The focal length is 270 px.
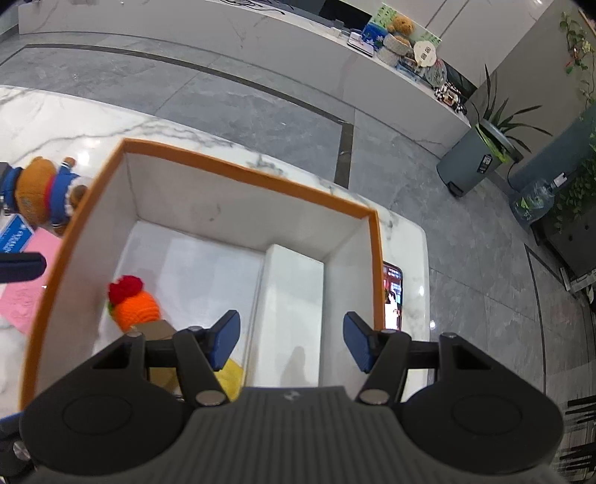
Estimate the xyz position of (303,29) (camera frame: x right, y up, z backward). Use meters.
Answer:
(0.046, 1.046, -1.011)

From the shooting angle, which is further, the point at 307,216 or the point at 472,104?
the point at 472,104

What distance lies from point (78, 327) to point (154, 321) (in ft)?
0.21

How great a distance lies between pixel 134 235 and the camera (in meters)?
0.25

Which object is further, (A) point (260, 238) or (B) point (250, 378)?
(A) point (260, 238)

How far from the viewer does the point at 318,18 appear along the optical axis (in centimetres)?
113.6

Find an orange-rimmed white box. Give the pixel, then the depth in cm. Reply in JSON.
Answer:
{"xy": [246, 175], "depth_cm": 20.0}

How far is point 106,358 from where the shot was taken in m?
0.06

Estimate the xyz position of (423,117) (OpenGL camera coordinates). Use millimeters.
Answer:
(701, 721, -1263)

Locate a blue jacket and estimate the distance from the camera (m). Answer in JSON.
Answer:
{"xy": [59, 193], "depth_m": 0.192}

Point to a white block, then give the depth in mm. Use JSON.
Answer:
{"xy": [291, 309], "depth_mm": 251}

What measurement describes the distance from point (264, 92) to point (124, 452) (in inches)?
52.07

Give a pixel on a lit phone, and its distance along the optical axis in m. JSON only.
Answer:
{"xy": [393, 294], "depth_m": 0.329}

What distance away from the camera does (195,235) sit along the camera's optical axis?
277mm

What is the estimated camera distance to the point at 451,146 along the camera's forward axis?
1.36 metres

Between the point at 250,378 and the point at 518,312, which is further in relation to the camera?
the point at 518,312

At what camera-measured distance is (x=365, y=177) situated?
108.5 cm

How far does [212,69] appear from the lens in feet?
3.57

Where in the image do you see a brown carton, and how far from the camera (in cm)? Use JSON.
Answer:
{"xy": [157, 330], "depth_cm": 19.0}

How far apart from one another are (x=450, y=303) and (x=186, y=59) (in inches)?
63.94

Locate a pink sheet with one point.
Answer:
(25, 300)

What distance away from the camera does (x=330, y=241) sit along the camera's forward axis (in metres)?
0.27

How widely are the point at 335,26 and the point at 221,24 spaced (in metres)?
0.62
